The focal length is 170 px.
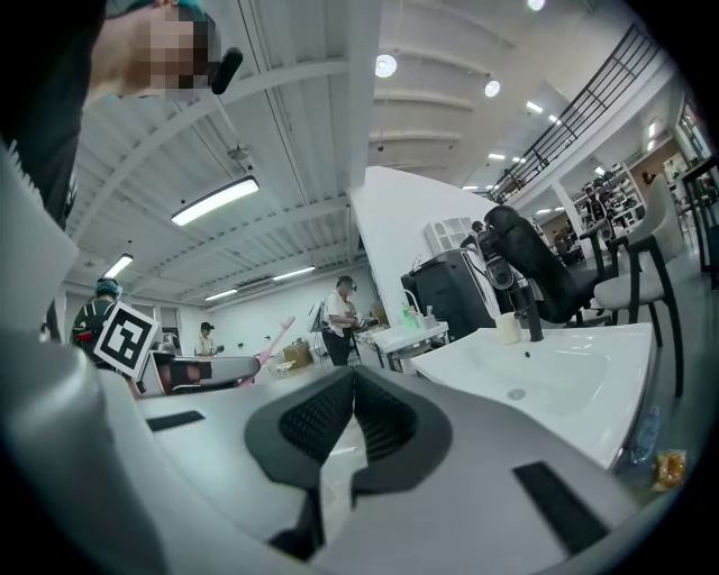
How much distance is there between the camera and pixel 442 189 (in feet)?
10.836

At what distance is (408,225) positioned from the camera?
2976 mm

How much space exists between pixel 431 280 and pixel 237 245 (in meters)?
3.464

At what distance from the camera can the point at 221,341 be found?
4.041 metres

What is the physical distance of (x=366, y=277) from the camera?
4.937m

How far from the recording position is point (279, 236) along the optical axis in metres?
3.194

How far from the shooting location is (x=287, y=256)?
4.207 metres

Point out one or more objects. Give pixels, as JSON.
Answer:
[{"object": "counter", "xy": [583, 377]}]

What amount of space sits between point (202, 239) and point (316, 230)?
218.3 cm

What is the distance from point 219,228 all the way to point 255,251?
1122 mm

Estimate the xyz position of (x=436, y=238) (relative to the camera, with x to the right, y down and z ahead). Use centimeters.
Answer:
(137.0, -79.1, 275.8)

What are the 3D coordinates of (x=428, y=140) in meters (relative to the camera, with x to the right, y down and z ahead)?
(2.618, -5.312, 4.925)

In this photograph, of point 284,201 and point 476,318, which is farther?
point 284,201

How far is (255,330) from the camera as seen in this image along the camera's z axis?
4245mm

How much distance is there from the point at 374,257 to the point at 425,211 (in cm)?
197.5

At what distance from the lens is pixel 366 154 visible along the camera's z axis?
5.378ft

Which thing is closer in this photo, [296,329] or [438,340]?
[438,340]

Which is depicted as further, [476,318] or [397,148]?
[397,148]
